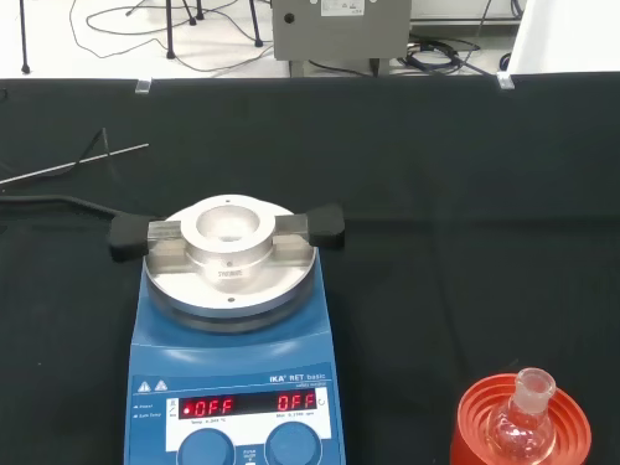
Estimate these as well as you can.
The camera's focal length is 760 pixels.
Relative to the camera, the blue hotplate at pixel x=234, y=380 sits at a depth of 58.2 centimeters.
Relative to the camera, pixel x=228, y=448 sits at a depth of 54.8 centimeters.
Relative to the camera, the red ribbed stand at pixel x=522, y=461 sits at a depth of 53.7 centimeters.
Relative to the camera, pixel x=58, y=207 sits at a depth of 82.5 centimeters.
